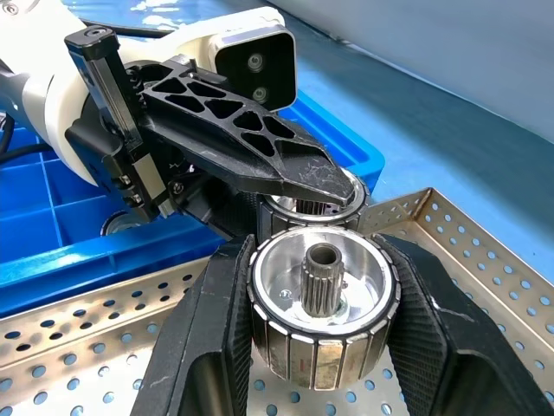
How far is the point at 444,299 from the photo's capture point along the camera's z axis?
2.58 inches

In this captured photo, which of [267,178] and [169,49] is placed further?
[169,49]

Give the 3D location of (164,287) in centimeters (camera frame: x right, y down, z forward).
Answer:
(-6.3, 4.5, 19.7)

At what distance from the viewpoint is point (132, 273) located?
18.6cm

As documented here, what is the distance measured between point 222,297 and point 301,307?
0.063ft

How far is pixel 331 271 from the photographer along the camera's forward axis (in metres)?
0.068

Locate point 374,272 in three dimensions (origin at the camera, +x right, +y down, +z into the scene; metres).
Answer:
(0.023, 0.014, 0.078)

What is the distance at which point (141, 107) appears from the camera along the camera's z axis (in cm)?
11.1

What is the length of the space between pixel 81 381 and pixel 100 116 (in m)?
0.142

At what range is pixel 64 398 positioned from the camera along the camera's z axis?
169 mm

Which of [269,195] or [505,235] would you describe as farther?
[505,235]

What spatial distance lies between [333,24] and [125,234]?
0.704 m

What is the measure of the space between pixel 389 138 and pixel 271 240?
38.8cm

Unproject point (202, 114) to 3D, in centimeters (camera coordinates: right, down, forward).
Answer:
(-2.1, -2.8, 9.9)

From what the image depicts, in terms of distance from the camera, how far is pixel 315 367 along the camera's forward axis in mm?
71

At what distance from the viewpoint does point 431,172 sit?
1.252 feet

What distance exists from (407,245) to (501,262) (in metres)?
0.227

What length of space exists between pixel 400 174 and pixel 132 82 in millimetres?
316

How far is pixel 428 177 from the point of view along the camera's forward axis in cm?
37.3

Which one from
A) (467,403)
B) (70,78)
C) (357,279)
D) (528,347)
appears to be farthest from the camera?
(528,347)

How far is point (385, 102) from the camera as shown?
510mm

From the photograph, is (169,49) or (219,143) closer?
(219,143)

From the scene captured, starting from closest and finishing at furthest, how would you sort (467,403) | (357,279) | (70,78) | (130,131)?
(467,403) → (357,279) → (130,131) → (70,78)
